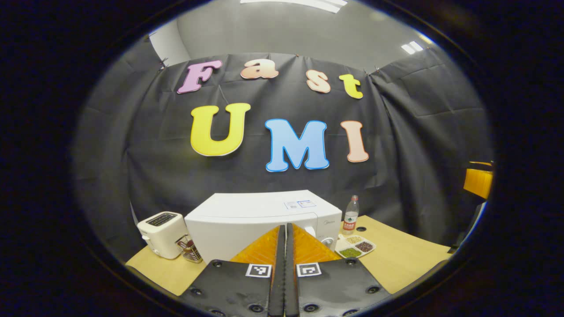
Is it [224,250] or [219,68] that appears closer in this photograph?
[224,250]

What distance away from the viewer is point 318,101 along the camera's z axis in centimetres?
83.6

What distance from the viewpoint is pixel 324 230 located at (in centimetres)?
33.3

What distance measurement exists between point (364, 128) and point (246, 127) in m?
0.80

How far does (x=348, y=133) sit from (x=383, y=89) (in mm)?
755

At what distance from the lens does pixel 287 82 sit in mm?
804

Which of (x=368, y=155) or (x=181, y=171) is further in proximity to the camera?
(x=368, y=155)

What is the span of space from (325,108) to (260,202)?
0.76 m

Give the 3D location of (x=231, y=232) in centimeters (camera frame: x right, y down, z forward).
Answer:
(-12.7, 20.4, 29.1)

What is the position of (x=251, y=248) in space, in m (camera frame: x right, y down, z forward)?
(-0.026, 0.085, 0.096)

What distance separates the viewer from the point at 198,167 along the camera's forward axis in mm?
640

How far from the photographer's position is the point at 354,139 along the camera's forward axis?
2.726ft

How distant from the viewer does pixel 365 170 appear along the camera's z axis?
80.9 centimetres

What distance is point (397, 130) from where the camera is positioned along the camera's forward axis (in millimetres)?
827

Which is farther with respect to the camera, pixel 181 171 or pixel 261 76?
pixel 261 76

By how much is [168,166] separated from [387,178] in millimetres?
1432

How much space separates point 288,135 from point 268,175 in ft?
0.87

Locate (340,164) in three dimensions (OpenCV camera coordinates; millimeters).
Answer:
(347, 31, 787)

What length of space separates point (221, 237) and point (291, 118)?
2.410 ft

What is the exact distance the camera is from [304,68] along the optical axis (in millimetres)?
845

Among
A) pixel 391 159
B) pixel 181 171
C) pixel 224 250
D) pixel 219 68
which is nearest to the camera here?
pixel 224 250

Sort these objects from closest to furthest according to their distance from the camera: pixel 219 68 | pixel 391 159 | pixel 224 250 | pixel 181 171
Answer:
1. pixel 224 250
2. pixel 181 171
3. pixel 219 68
4. pixel 391 159

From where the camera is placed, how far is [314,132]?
0.79 m
